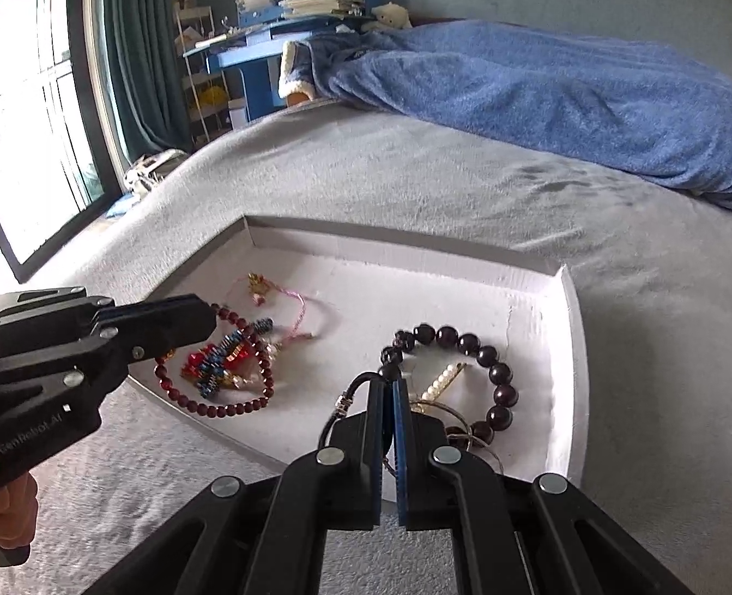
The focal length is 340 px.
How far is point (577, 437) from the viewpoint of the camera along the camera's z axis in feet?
0.409

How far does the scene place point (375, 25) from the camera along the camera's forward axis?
112.0cm

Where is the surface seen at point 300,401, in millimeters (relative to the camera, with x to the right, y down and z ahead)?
(-40, 62, 191)

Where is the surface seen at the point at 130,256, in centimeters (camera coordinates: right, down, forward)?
(-28.9, -5.2, 33.6)

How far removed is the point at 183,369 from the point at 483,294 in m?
0.226

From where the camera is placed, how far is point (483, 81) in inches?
25.54

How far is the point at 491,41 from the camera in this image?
717 millimetres

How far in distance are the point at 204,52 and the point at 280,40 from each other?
450 millimetres

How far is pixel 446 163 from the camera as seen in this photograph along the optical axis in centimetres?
47.3

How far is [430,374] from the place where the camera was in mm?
197

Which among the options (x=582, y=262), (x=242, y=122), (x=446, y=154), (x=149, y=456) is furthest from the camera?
(x=242, y=122)

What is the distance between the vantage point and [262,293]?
0.868ft

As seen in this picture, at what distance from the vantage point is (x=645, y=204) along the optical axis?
0.394 meters

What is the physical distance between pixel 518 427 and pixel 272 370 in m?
0.155

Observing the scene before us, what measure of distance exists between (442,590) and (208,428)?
0.158 m

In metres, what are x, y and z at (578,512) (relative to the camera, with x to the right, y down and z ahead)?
(0.045, 0.046, 0.050)

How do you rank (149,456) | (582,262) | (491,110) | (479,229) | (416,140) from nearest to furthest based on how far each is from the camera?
(149,456)
(582,262)
(479,229)
(416,140)
(491,110)

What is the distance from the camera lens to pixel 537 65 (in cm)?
64.6

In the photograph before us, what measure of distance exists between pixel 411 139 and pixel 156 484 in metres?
0.635

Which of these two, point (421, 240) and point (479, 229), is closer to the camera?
point (421, 240)

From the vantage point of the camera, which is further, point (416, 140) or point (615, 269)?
point (416, 140)

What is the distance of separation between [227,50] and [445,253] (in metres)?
1.617

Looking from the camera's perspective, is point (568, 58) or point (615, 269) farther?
point (568, 58)
